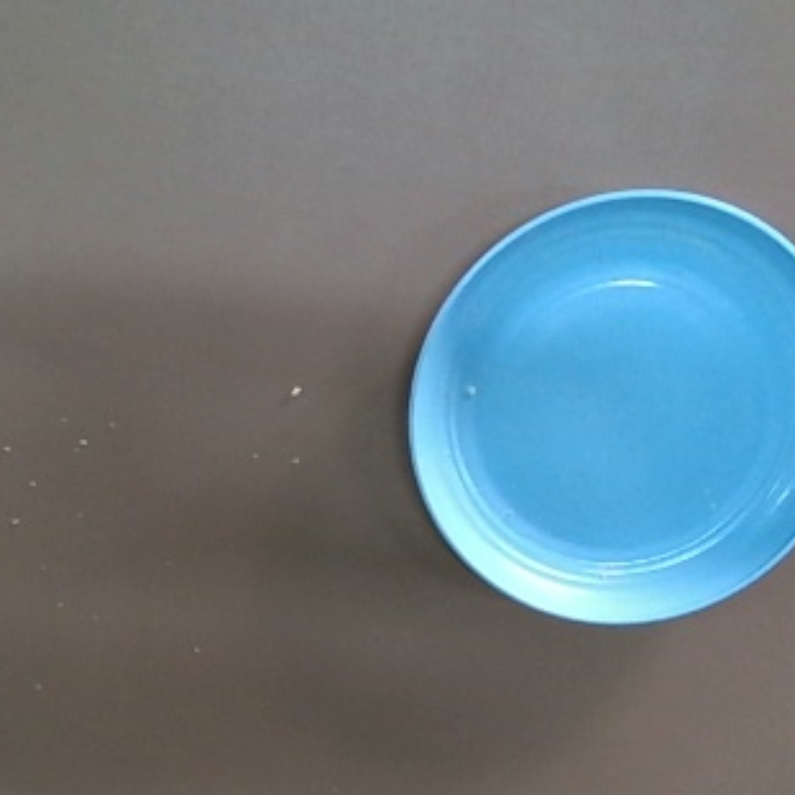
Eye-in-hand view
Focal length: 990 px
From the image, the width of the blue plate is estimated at 19.7 centimetres.
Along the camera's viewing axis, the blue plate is 45.7 centimetres out.
